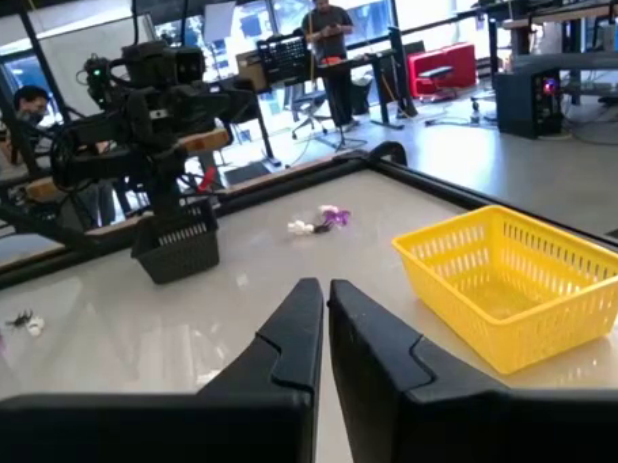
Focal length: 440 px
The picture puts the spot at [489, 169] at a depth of 280.3 centimetres.
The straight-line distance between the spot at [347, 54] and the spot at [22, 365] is 315.8 centimetres.
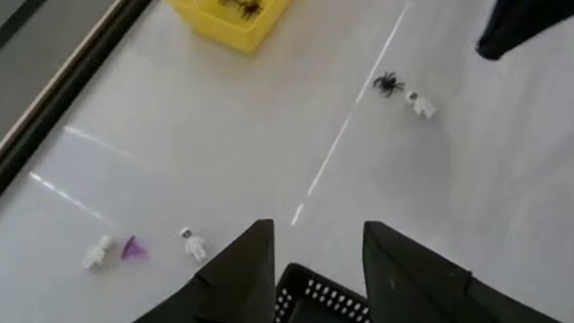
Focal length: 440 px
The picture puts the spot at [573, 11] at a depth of 30.3 centimetres.
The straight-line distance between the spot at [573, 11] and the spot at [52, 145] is 48.0 centimetres.
